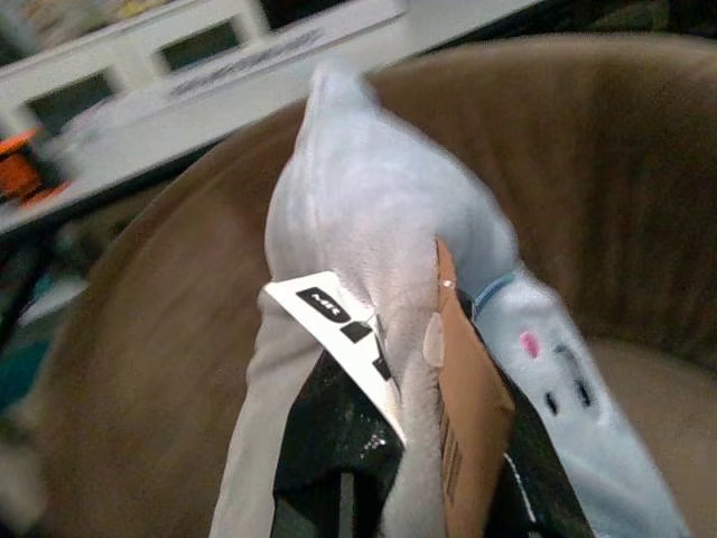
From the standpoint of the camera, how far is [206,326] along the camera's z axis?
49.6 centimetres

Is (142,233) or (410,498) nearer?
(410,498)

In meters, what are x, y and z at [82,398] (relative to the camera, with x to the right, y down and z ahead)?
(-0.257, 0.118, 0.415)

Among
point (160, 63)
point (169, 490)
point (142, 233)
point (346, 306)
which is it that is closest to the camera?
point (346, 306)

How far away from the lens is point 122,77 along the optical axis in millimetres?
1184

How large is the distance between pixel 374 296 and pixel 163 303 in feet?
1.480

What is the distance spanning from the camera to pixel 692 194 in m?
0.437

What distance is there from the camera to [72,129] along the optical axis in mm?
924

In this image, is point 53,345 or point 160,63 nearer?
point 53,345

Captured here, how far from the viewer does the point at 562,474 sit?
62 millimetres

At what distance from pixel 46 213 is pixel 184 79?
1.603 ft

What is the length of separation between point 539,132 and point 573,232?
0.398ft

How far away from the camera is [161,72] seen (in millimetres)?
1217

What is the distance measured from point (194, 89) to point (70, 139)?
10.52 inches

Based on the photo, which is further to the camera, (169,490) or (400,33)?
(400,33)

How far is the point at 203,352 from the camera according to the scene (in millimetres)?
488

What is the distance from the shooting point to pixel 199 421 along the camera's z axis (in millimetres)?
472

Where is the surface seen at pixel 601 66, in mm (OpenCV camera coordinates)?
(262, -223, 496)

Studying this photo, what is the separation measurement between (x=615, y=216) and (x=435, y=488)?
0.517 m

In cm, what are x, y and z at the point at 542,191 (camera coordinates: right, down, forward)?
(20.9, -9.1, 52.5)

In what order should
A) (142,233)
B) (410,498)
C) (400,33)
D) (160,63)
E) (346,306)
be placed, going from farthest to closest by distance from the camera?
(160,63)
(400,33)
(142,233)
(346,306)
(410,498)

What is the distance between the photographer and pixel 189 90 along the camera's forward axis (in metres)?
0.954

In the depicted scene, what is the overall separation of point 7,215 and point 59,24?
100.4cm
